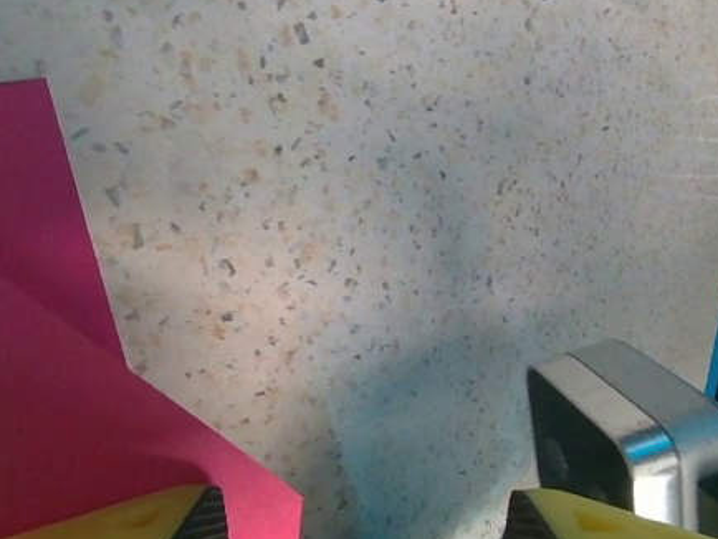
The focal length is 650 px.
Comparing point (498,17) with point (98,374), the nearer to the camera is point (98,374).
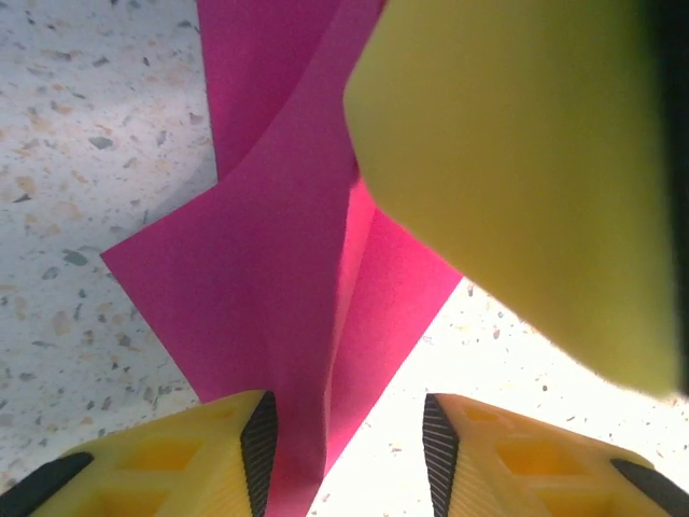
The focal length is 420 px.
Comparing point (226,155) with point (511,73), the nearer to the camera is point (511,73).
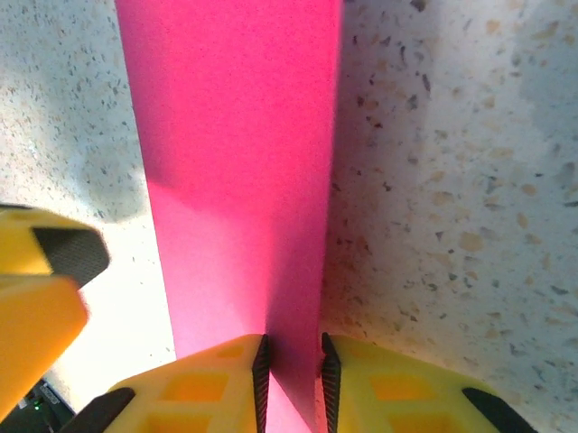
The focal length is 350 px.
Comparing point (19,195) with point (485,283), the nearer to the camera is point (485,283).
